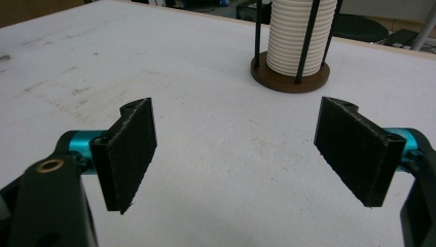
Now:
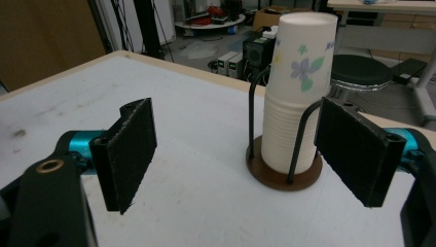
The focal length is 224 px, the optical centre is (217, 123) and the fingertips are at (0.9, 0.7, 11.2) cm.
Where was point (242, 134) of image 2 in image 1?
[244, 53]
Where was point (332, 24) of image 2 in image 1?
out of view
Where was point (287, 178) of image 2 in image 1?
[295, 80]
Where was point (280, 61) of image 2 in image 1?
out of view
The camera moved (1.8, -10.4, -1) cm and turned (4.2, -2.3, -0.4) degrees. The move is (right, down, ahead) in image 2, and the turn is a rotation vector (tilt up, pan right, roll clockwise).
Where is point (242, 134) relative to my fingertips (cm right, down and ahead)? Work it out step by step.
Match in image 1: (244, 53)
Lens distortion: small
Corrected for the turn = (244, 53) rotated by (-4.2, 2.3, 0.4) degrees = (253, 71)
Shift in y = 71 - 134 = -63 px
Pixels from centre = 71 - 123 = -52 px
Depth = (focal length * move down - pixels from centre * move ahead) / shift = (224 * (-10.4) - (-52) * (-1)) / (-63) = (-2329.6 - 52) / (-63) = -2381.6 / (-63) = 37.8 cm
Right of the camera = (x - centre x) * depth / focal length = (242 - 217) * 37.8 / 224 = 4.2 cm
Down from the camera = (y - centre y) * depth / focal length = (134 - 123) * 37.8 / 224 = 1.9 cm
Offset = (right, down, depth) - fingertips = (4.2, 1.9, 37.8) - (0.9, 0.7, 11.2) = (3.3, 1.2, 26.6) cm
Would closing now pinch that exact spot? no
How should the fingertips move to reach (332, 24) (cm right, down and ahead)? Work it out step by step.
Match in image 1: out of view, so can't triangulate
Estimated depth ≈ 19.7 cm
Right of the camera = (x - centre x) * depth / focal length = (332 - 217) * 19.7 / 224 = 10.1 cm
Down from the camera = (y - centre y) * depth / focal length = (24 - 123) * 19.7 / 224 = -8.7 cm
Offset = (right, down, depth) - fingertips = (10.1, -8.7, 19.7) - (0.9, 0.7, 11.2) = (9.2, -9.4, 8.5) cm
Would closing now pinch that exact spot? no
